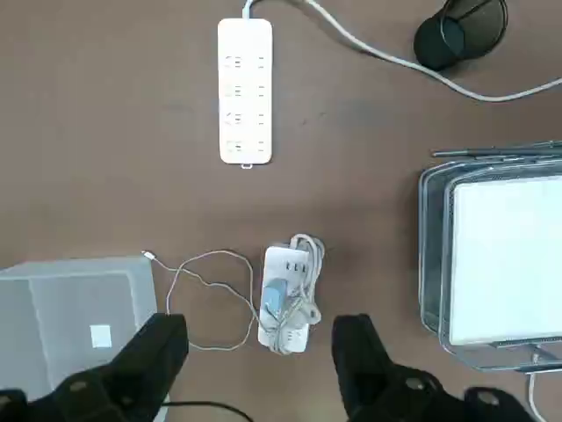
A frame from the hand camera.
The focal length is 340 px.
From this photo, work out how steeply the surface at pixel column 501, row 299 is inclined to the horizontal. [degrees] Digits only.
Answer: 0
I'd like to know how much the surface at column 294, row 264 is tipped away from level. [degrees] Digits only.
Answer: 17
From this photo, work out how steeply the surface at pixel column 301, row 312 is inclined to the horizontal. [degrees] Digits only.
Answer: 10
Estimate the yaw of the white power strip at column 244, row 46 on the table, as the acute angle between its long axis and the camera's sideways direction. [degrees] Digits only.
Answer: 90
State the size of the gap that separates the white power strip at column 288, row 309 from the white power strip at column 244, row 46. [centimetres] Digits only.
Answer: 12.8
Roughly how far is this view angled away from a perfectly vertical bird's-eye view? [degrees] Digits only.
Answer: 11
